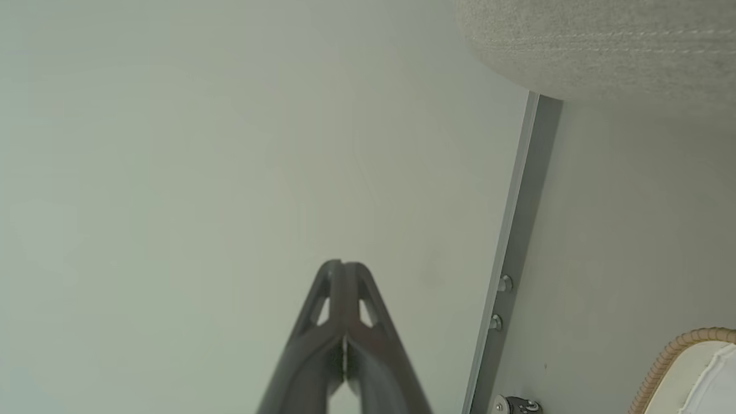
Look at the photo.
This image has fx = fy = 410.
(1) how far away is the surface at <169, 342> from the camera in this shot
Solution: Close to 77.6 centimeters.
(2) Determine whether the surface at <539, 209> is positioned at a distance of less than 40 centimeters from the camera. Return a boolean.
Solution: False
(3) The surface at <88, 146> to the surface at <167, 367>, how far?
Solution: Somewhere around 46.7 centimeters.
